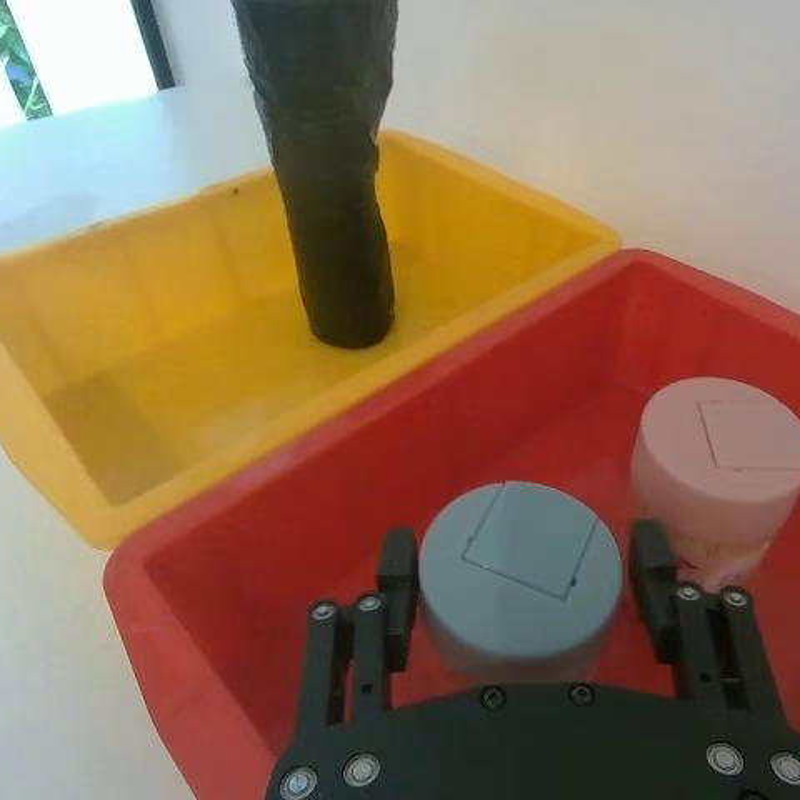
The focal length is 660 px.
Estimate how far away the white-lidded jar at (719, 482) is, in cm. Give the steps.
Actual size ≈ 4.9 cm
Edges: (635, 440), (789, 517)
Size in pixels = √((789 − 635)² + (517 − 440)²) = 172 px
Distance from the camera = focal length × actual size ÷ size in pixels = 660 × 4.9 ÷ 172 = 18.8 cm
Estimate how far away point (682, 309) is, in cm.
28.3
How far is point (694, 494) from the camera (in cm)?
18.0
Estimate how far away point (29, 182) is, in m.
0.503
